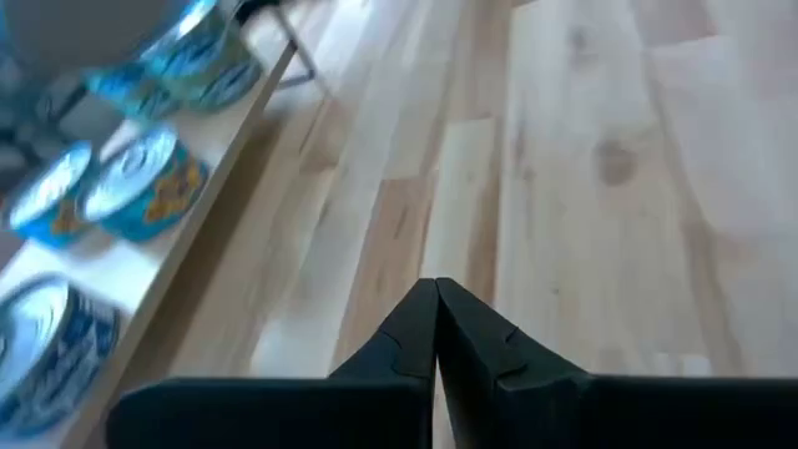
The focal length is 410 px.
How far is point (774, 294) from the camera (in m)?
0.16
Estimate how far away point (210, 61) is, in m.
0.33
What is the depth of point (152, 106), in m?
0.38
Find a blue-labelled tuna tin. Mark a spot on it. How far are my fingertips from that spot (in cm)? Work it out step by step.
Where the fingertips would meet: pixel (439, 298), depth ≈ 11.0 cm
Blue-labelled tuna tin: pixel (59, 326), depth ≈ 20.9 cm
Ahead = object depth - fingertip depth = 20.9 - 11.0 = 9.9 cm
Right of the fingertips ≈ -18.9 cm
Down from the fingertips ≈ 3.2 cm
Straight-line distance = √(ahead² + right² + down²) = √(9.9² + (-18.9)² + 3.2²) = 21.6 cm
